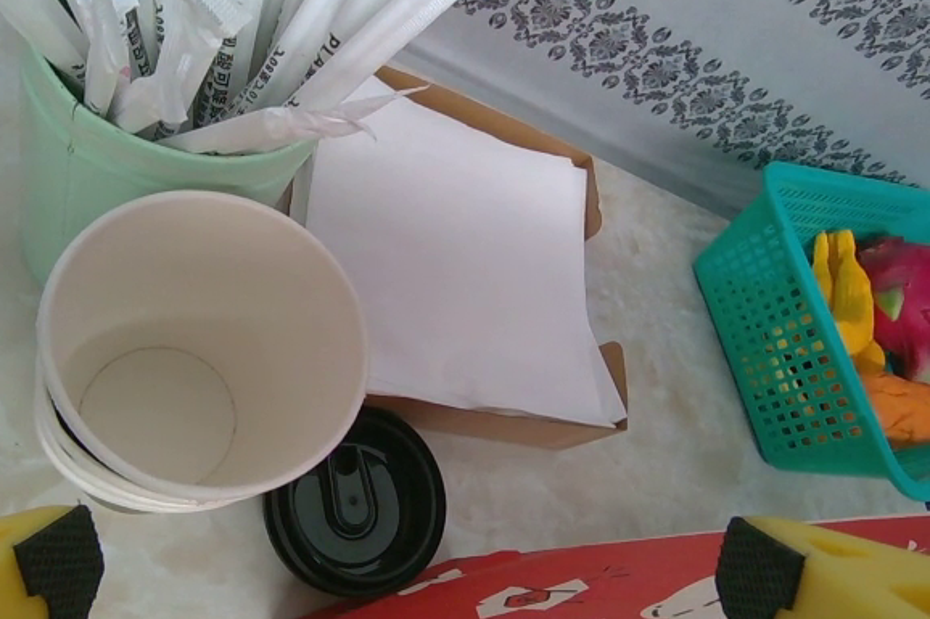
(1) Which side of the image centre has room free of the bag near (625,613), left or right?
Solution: left
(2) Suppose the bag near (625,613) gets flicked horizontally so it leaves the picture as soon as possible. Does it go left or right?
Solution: right
